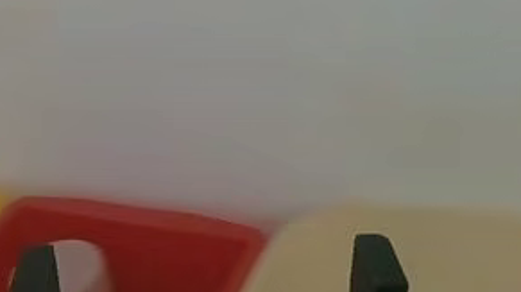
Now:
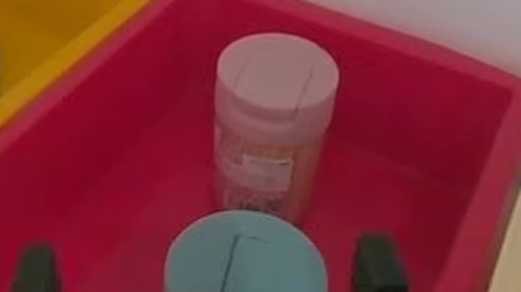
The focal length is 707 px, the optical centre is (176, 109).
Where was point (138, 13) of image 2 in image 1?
out of view
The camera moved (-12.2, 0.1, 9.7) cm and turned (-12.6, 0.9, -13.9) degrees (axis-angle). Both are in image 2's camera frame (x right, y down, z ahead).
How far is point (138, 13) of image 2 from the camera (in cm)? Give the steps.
In image 1: out of view, so can't triangulate
Depth ≈ 34.3 cm
